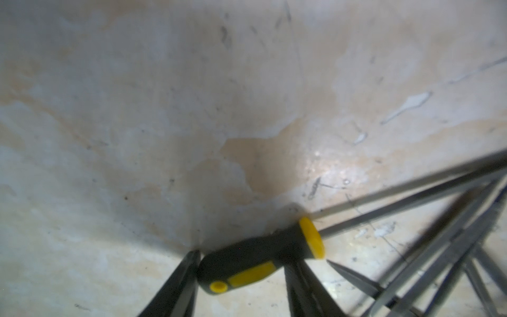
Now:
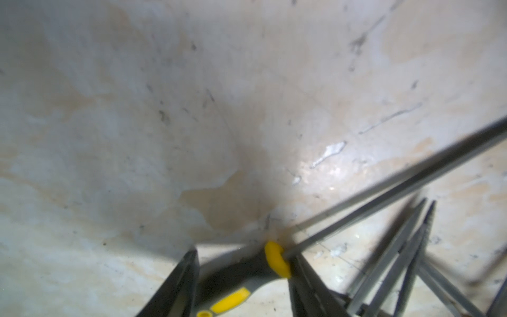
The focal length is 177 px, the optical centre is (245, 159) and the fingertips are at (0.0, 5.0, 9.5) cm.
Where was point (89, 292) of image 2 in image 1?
[99, 254]
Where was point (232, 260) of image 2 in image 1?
[265, 230]
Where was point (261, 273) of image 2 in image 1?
[292, 248]
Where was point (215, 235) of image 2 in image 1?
[253, 198]
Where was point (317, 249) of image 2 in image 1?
[361, 226]
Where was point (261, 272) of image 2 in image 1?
[292, 247]
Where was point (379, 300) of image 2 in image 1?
[415, 293]
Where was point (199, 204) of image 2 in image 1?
[243, 158]
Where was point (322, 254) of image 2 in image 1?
[365, 232]
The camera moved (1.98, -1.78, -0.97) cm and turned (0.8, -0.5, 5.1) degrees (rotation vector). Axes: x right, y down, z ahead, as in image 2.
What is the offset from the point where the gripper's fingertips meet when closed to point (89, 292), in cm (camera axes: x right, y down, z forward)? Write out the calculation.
Same point in image 1: (99, 254)
Lens distortion: small, but non-square pixels can throw off triangulation
Depth ≈ 10.7 cm
Right of the camera ≈ -9.5 cm
Down from the camera ≈ 7.5 cm
From the fingertips = (right, down, depth) - fingertips = (-9.5, 7.5, 10.7) - (0.0, 5.0, 9.5) = (-9.5, 2.5, 1.2) cm
If I closed now, would that point be between the fingertips? no
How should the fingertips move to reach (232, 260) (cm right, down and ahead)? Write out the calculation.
Same point in image 1: (265, 230)
Lens distortion: small
With the camera's turn undone = (265, 230) rotated by (-0.8, 0.5, -5.1) degrees = (273, 231)
Parallax in x = 273 - 232 = 41 px
Pixels from centre = 273 - 245 = 28 px
Depth = (focal length × move right - pixels from centre × move ahead) / parallax = (177 × 1.98 - 28 × (-0.97)) / 41 = (350.46 - (-27.16)) / 41 = 377.62 / 41 = 9.2 cm
Right of the camera ≈ -0.7 cm
Down from the camera ≈ 4.9 cm
From the fingertips = (right, down, depth) - fingertips = (-0.7, 4.9, 9.2) - (0.0, 5.0, 9.5) = (-0.7, -0.1, -0.3) cm
If I closed now, would that point be between the fingertips? yes
